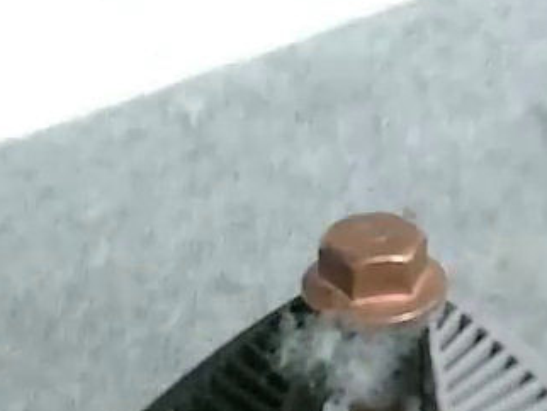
<question>distance from camera to the bolt seen at column 377, row 275?</question>
<answer>113 mm</answer>
<question>From this vantage point, how far off is the point at column 512, row 121?</question>
<answer>385 mm</answer>
<question>From the camera, how far is the point at column 60, row 7?</question>
<answer>400 mm</answer>
